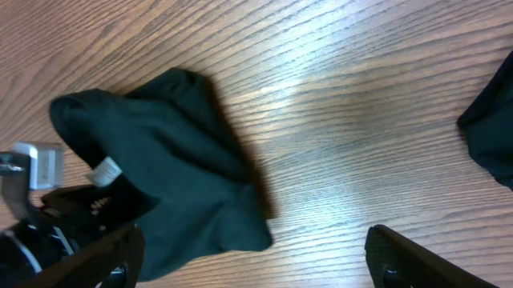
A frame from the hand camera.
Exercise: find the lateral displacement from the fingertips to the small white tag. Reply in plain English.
Just about 161 mm to the left.
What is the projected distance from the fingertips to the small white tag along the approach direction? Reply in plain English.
165 mm more.
